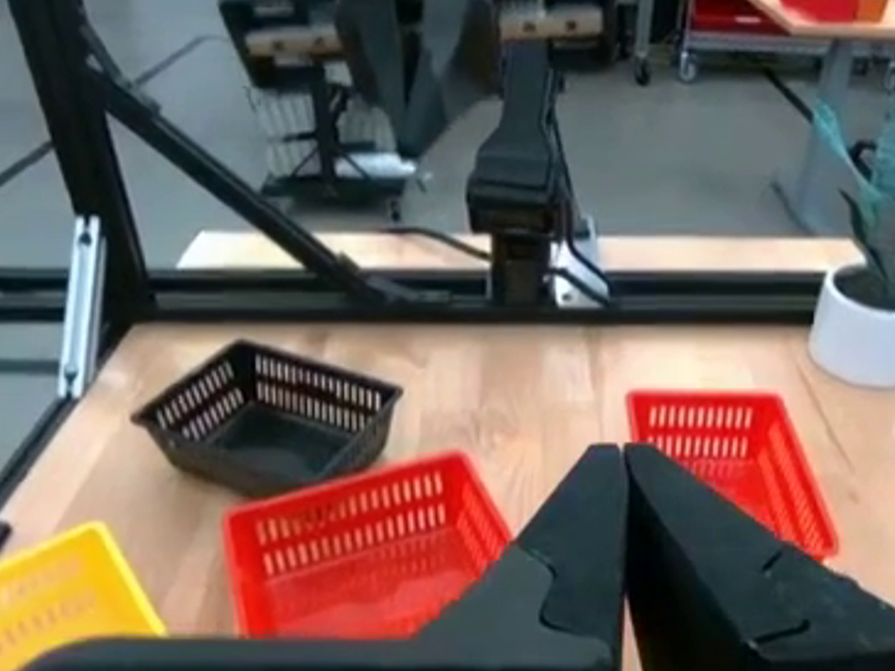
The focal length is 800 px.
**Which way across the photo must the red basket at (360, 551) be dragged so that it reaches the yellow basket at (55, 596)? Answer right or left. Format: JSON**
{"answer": "left"}

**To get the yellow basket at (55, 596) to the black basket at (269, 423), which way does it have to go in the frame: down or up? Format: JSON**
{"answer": "up"}

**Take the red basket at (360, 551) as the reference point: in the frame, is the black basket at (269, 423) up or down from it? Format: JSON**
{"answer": "up"}

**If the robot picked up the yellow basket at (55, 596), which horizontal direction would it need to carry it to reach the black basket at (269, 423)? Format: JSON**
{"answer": "right"}

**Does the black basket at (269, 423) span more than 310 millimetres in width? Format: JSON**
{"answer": false}

